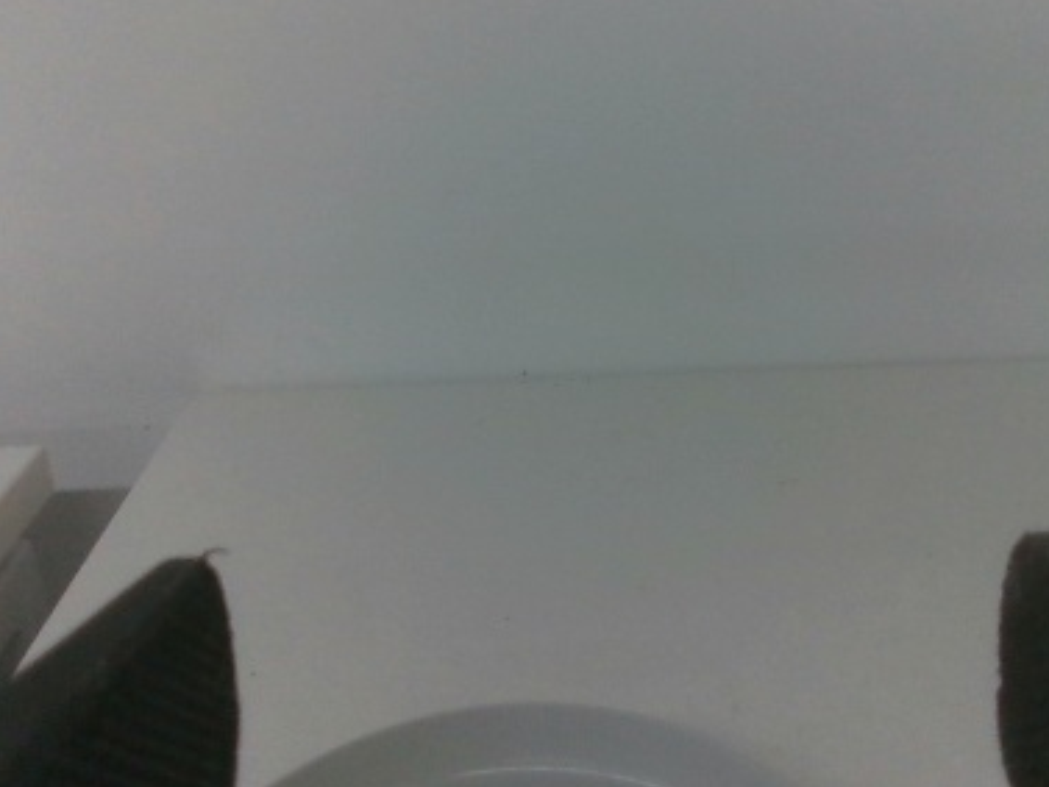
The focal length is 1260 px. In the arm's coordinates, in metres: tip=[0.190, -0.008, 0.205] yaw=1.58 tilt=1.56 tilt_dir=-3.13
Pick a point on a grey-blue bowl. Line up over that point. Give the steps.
Grey-blue bowl: at (493, 766)
Going straight down, the gripper lands: below the picture
Error right in the picture ~ -0.033 m
Error up in the picture ~ 0.202 m
Picture right, in the arm's axes = (cos(yaw), sin(yaw)) = (cos(1.58), sin(1.58)) = (-0.009, 1.000)
Picture up, in the arm's axes = (-sin(yaw), cos(yaw)) = (-1.000, -0.009)
Move = error right * picture right + error up * picture up = -0.033 * (-0.009, 1.000) + 0.202 * (-1.000, -0.009) = (-0.202, -0.035) m
New position = tip + move = (0.190, -0.008) + (-0.202, -0.035) = (-0.012, -0.043) m
Distance to move = sqrt((-0.202)**2 + (-0.035)**2) = 0.205 m
Lined up before moving (within 0.02 m)? 0.205 >= 0.02, so no
